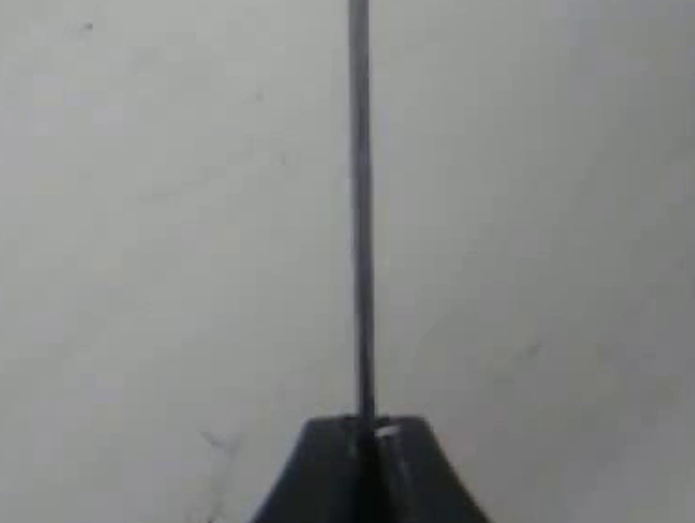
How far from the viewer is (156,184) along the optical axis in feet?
0.738

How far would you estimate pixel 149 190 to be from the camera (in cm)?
22.5

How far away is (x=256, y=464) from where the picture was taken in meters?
0.218

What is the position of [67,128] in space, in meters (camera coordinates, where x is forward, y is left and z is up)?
(0.229, 0.070, 0.033)

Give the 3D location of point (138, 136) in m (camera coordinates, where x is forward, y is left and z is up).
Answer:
(0.226, 0.052, 0.031)

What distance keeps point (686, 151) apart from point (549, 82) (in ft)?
0.114

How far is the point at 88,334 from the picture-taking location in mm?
225

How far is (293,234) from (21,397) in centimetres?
7.8

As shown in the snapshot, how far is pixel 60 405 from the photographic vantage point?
8.86 inches

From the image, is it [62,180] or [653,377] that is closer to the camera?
[653,377]

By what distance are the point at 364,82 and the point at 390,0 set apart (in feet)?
0.068

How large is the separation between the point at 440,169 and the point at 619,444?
0.075 m

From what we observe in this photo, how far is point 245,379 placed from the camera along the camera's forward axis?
0.719 feet

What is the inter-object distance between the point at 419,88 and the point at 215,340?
78 millimetres

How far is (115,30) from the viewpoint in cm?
22.9

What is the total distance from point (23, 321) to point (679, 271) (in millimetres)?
157

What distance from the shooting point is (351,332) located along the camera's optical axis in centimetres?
21.6

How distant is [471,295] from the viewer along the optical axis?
213 millimetres

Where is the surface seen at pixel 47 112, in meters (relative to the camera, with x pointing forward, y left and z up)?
(0.230, 0.075, 0.037)
